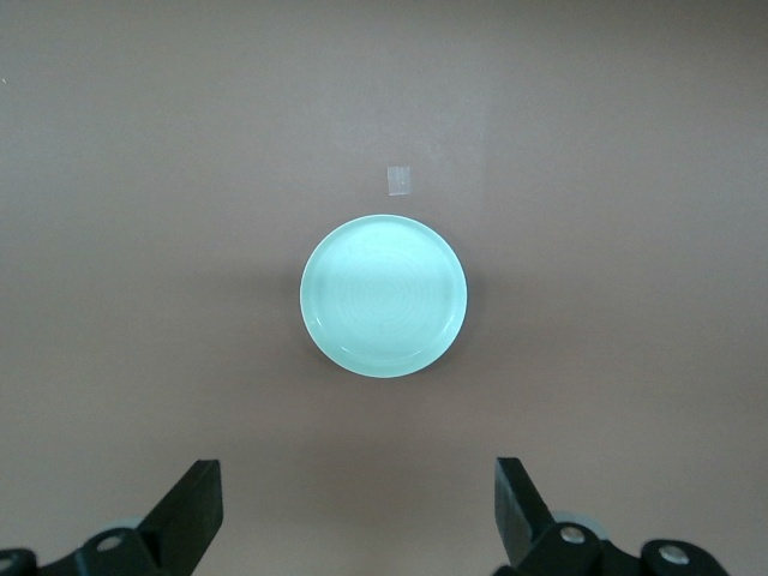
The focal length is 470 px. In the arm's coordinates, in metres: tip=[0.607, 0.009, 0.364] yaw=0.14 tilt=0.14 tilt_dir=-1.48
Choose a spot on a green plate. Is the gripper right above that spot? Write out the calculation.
Green plate: at (382, 281)
Where the gripper would land: (380, 276)
Error right in the image ≈ 0.002 m
Error up in the image ≈ -0.006 m
Image right, in the arm's axes = (cos(yaw), sin(yaw)) = (cos(0.14), sin(0.14)) = (0.990, 0.140)
Image up, in the arm's axes = (-sin(yaw), cos(yaw)) = (-0.140, 0.990)
Move = error right · image right + error up · image up = 0.002 · (0.990, 0.140) + (-0.006) · (-0.140, 0.990) = (0.003, -0.006) m
Target = tip + move = (0.607, 0.009) + (0.003, -0.006) = (0.610, 0.003) m
Distance to move = √(0.003² + (-0.006)²) = 0.007 m
Lined up (within 0.02 m)? 0.007 < 0.02, so yes
